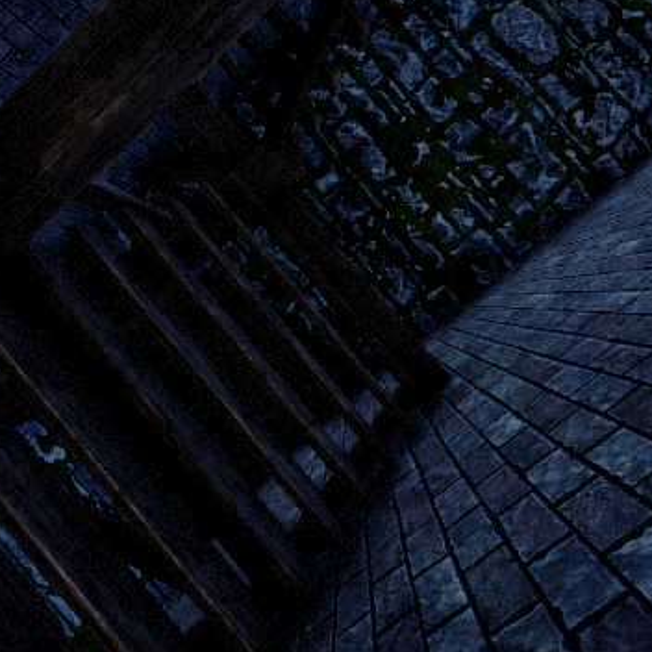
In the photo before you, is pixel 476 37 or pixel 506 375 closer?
pixel 506 375

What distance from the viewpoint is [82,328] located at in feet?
8.44

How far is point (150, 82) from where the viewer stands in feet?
7.24

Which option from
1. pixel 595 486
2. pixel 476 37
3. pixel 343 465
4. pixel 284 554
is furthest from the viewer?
pixel 476 37

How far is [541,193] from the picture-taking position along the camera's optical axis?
7553 mm

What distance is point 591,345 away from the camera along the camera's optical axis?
311 cm

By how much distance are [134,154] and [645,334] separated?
20.0 feet

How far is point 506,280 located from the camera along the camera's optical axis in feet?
22.4

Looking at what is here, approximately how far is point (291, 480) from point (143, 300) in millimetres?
1177

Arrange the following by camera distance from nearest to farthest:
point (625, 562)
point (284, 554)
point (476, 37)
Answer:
point (625, 562), point (284, 554), point (476, 37)

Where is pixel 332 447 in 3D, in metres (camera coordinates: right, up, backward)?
(0.02, -0.70, -3.39)

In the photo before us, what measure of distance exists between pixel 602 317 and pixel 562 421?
3.45 ft

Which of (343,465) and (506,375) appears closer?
(343,465)

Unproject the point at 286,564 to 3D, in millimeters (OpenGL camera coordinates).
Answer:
(-189, -1069, -2613)

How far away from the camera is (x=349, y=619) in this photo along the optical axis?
90.3 inches

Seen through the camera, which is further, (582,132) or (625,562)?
(582,132)

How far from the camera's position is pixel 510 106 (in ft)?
24.7

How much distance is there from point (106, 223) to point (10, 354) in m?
5.95

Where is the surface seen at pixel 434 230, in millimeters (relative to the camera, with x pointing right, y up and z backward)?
(1305, 1172, -7611)

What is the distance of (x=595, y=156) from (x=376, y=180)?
2.57 meters

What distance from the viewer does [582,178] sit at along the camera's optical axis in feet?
24.7

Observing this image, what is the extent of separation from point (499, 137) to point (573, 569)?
671 centimetres

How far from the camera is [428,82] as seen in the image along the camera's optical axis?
7.54 m
